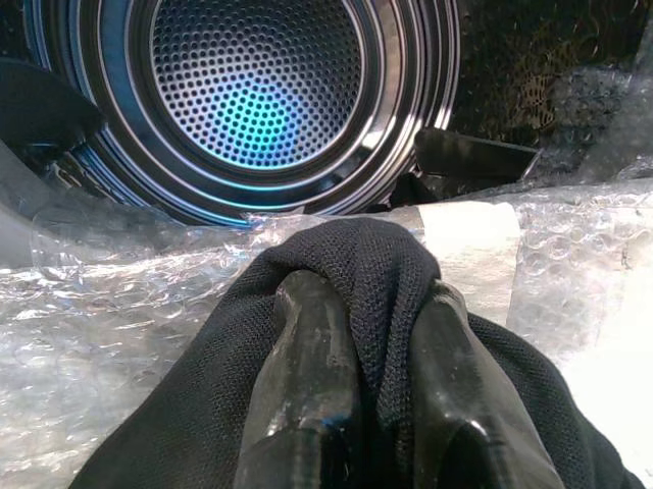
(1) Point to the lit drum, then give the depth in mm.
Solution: (255, 102), 660 millimetres
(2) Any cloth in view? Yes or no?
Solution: yes
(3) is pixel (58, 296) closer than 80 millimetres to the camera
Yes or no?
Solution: no
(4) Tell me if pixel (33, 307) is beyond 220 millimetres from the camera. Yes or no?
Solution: no
